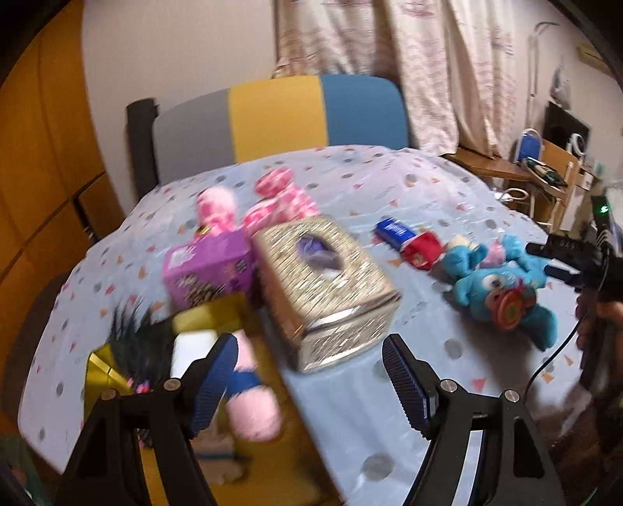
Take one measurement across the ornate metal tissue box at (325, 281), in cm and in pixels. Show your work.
Real size ≈ 17.9 cm
Endpoints: (299, 220), (357, 353)
Size in the image = √((357 − 299)² + (353 − 220)²) = 145 px
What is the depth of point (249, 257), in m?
0.281
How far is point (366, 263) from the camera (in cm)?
24.8
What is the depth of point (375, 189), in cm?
57.7
